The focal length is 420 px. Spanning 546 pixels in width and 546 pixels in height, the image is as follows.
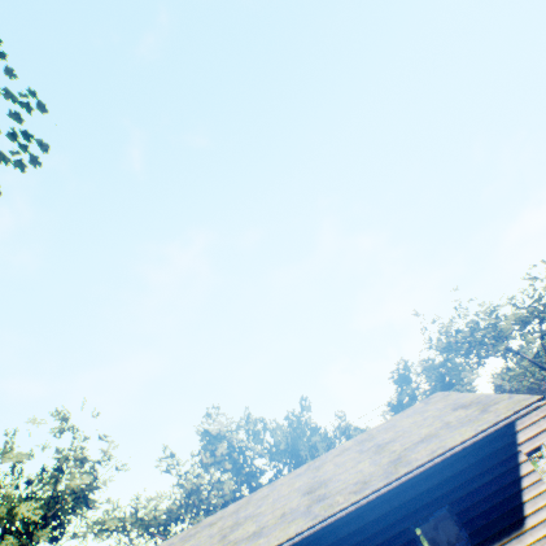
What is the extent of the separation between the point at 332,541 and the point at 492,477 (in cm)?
386

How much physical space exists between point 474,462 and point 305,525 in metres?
4.13

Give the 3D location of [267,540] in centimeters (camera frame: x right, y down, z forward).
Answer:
(-9, 567, 809)

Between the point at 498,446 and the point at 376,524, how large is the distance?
333 cm

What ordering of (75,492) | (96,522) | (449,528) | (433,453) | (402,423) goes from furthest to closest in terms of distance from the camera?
(96,522) → (75,492) → (449,528) → (402,423) → (433,453)

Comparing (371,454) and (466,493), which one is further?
(371,454)

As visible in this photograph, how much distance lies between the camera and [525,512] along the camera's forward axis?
7.82 m

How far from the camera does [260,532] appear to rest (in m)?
8.93

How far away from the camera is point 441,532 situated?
15.7m

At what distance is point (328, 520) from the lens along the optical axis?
764 cm

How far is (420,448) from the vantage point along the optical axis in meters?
8.77

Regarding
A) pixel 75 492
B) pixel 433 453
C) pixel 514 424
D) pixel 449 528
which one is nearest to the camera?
pixel 433 453

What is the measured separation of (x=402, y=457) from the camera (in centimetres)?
882

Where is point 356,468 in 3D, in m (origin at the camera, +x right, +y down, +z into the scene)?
(2.17, 5.11, 9.96)

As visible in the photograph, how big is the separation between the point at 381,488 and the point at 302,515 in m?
2.00

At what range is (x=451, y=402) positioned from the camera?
11589mm

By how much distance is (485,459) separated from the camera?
858 centimetres

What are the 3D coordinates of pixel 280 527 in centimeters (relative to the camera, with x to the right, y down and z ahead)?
(19, 566, 849)

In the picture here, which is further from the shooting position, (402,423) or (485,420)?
(402,423)

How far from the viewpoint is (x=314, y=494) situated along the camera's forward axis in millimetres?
9621

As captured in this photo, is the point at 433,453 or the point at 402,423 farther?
the point at 402,423

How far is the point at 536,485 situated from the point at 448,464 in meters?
1.88

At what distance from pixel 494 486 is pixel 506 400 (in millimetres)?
1982
